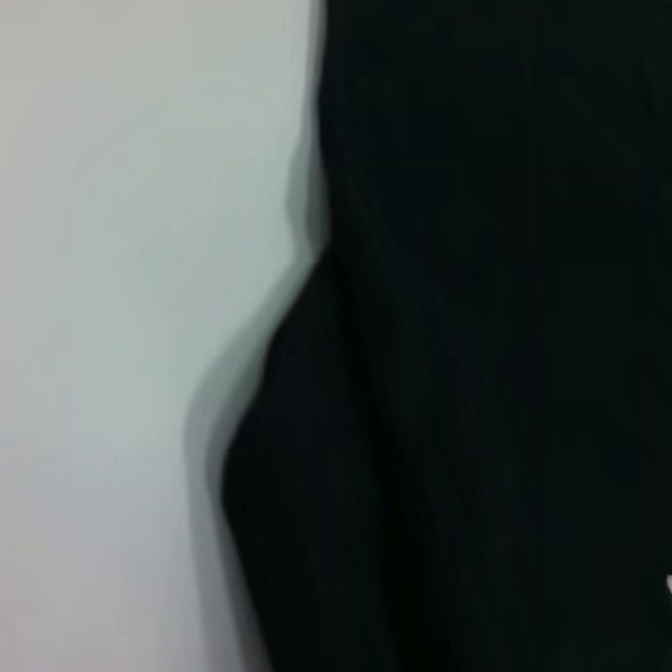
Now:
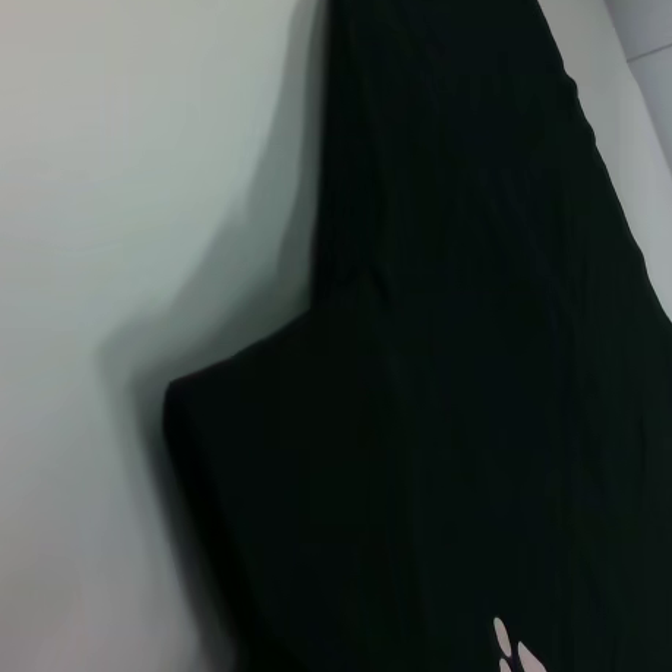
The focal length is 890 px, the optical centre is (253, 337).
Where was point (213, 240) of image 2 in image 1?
[276, 334]
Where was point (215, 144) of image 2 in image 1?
[256, 238]
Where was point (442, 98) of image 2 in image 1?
[488, 60]
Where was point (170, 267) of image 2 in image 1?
[240, 381]
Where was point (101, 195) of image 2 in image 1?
[159, 347]
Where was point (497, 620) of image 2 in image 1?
[670, 578]
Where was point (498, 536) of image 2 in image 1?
[655, 489]
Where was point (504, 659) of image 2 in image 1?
out of view
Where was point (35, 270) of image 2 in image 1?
[116, 447]
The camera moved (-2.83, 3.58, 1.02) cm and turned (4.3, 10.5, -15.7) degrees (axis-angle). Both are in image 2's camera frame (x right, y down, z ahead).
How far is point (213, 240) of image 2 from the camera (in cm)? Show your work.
In image 1: (276, 334)
Lens distortion: small
With the camera's turn undone = (276, 334) rotated by (-4.3, -10.5, 15.7) degrees = (104, 385)
Parallax in y = 385 - 240 = 145 px
Pixels from centre = 385 - 337 = 48 px
Depth = (focal length · move down - pixels from centre · move ahead) / parallax = (890 · 3.58 - 48 · 1.02) / 145 = (3186.2 - 48.96) / 145 = 3137.24 / 145 = 21.6 cm
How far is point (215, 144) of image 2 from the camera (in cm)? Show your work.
In image 1: (256, 238)
Lens distortion: small
With the camera's turn undone = (256, 238) rotated by (-4.3, -10.5, 15.7) degrees = (112, 286)
Parallax in y = 286 - 144 = 142 px
Pixels from centre = 286 - 337 = -51 px
Depth = (focal length · move down - pixels from centre · move ahead) / parallax = (890 · 3.58 - (-51) · 1.02) / 142 = (3186.2 - (-52.02)) / 142 = 3238.22 / 142 = 22.8 cm
